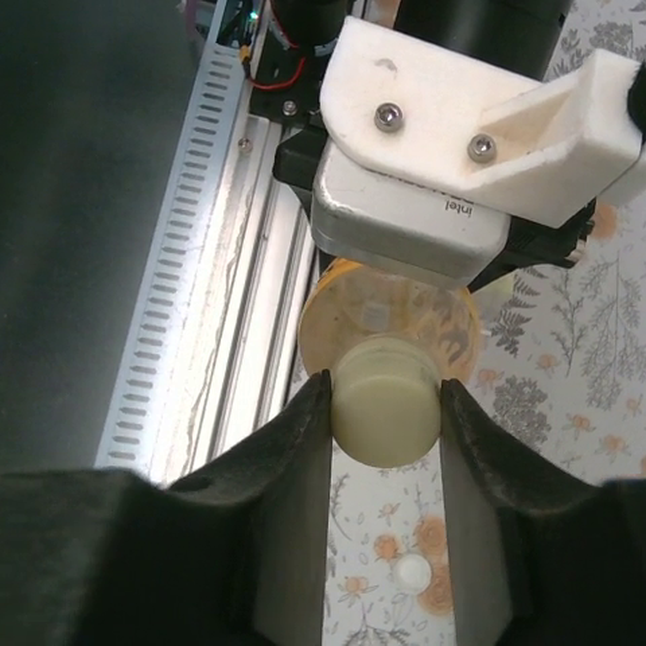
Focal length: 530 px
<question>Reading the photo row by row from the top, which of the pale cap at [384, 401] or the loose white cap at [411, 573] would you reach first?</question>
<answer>the pale cap</answer>
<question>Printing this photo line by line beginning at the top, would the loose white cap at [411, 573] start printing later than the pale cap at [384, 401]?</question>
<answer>yes</answer>
